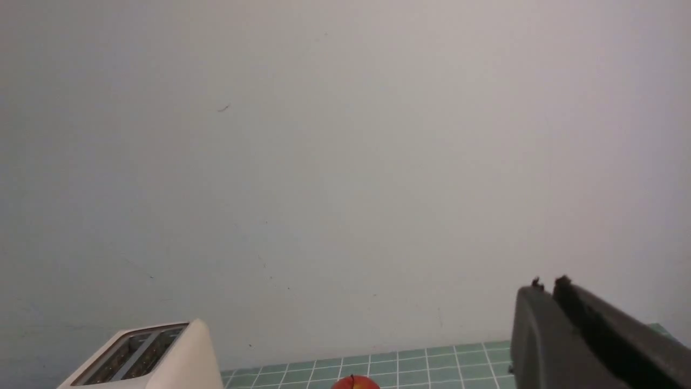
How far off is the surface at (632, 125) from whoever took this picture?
about 577 millimetres
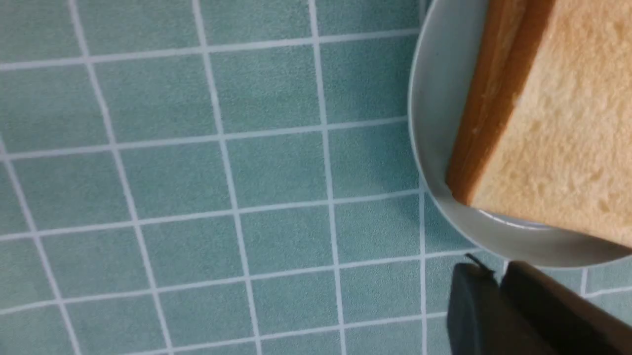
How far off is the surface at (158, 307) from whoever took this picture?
about 227 millimetres
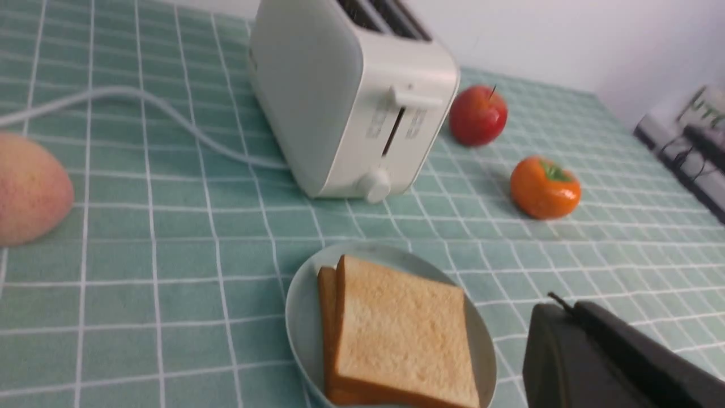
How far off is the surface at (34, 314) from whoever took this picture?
about 327 millimetres
